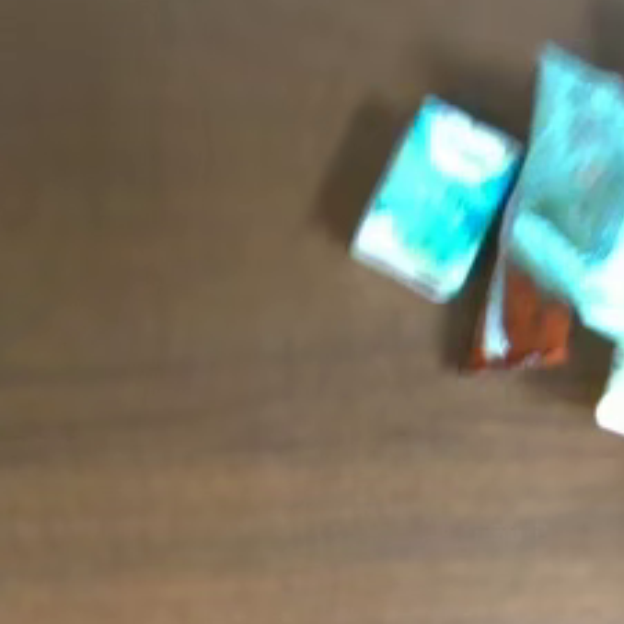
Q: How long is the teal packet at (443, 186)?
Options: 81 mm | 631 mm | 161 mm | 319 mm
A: 81 mm
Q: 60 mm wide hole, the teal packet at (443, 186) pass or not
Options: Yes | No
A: Yes
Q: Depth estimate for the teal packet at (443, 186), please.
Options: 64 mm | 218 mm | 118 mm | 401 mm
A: 401 mm
